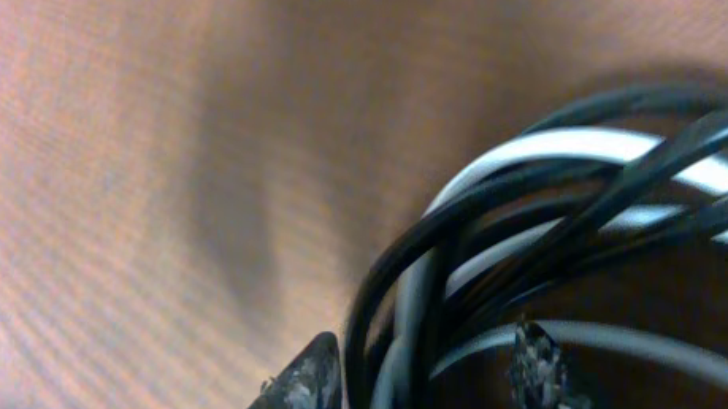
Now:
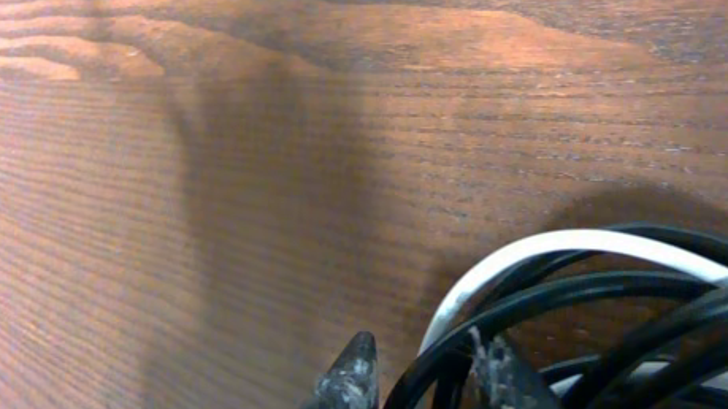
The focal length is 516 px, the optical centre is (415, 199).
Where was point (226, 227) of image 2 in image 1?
[241, 10]
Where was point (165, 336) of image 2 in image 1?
[169, 124]
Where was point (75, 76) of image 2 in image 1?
out of view
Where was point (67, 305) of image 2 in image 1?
[59, 88]
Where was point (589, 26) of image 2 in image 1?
out of view
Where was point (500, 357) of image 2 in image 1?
on the gripper
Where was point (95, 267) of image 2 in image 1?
[91, 49]
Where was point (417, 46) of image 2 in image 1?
out of view
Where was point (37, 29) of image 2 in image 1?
out of view
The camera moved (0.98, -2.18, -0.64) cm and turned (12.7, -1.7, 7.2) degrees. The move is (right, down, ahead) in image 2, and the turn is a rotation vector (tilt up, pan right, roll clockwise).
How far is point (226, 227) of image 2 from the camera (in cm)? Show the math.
Same point in image 1: (241, 10)
Lens distortion: small
With the camera's turn undone = (241, 10) rotated by (-12.7, 1.7, -7.2) degrees = (252, 153)
Disparity in y = 153 - 227 = -74 px
Pixels from centre = 153 - 199 = -46 px
Depth = (focal length * move down - pixels from centre * move ahead) / disparity = (516 * (-2.18) - (-46) * (-0.64)) / (-74) = (-1124.88 - 29.44) / (-74) = -1154.32 / (-74) = 15.6 cm
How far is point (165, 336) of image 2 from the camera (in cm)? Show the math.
Same point in image 1: (169, 124)
Lens distortion: small
With the camera's turn undone = (169, 124) rotated by (-12.7, 1.7, -7.2) degrees = (188, 269)
Disparity in y = 269 - 336 = -67 px
Pixels from centre = 269 - 199 = 70 px
Depth = (focal length * move down - pixels from centre * move ahead) / disparity = (516 * (-2.18) - 70 * (-0.64)) / (-67) = (-1124.88 - (-44.8)) / (-67) = -1080.08 / (-67) = 16.1 cm
